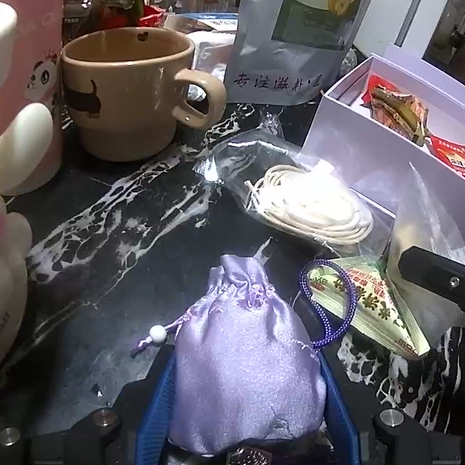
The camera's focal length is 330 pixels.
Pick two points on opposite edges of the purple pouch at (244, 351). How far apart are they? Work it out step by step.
Physical size ≈ 4.6 cm
Edge pixels: (175, 373), (306, 332)
Apparent size = sqrt((306 - 175)^2 + (373 - 332)^2) = 137 px
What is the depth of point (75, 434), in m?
0.067
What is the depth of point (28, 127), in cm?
7.5
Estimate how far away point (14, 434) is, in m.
0.062
